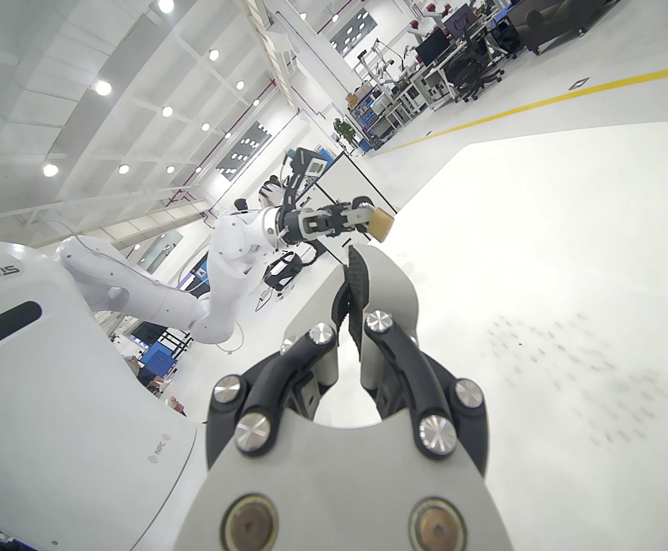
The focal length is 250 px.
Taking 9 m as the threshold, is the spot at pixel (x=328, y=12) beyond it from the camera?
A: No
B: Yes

A

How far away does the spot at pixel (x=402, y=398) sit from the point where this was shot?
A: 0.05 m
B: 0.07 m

B

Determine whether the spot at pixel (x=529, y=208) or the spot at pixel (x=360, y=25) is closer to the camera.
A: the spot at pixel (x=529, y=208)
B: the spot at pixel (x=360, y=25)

A

